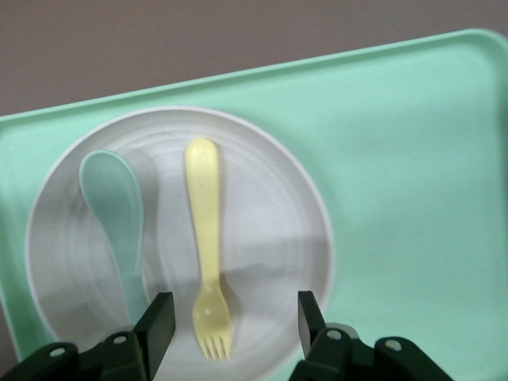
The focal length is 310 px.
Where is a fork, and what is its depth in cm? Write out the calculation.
Location: (210, 313)
Endpoints: (202, 138), (213, 358)
Size in pixels = sqrt((213 - 202)^2 + (358 - 138)^2) = 220 px
Physical size ≈ 15.7 cm
Distance from the camera = focal length * physical size / size in pixels = 310 * 15.7 / 220 = 22.1 cm
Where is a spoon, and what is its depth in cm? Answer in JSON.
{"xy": [108, 182], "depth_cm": 21.0}
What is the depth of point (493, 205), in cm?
22.1
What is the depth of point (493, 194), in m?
0.220
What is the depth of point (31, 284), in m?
0.205
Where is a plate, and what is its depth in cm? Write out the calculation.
Location: (275, 229)
Endpoints: (26, 243), (332, 243)
Size in pixels = 332 - 26 = 306 px
Physical size ≈ 20.6 cm
Distance from the camera = focal length * physical size / size in pixels = 310 * 20.6 / 306 = 20.9 cm
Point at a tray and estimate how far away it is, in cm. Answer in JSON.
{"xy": [395, 126], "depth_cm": 21.4}
